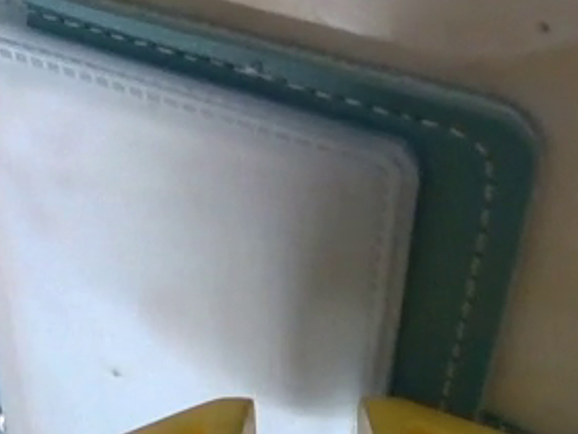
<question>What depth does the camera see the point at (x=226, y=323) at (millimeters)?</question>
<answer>I'd say 98 mm.</answer>
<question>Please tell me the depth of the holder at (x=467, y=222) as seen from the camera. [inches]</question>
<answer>3.1 in.</answer>
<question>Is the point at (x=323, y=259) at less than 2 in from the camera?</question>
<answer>no</answer>
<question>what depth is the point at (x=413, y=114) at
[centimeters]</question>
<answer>Its depth is about 7.5 cm.</answer>
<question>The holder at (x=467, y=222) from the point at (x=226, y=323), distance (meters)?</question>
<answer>Just about 0.033 m.</answer>
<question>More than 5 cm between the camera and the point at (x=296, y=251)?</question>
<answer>yes</answer>
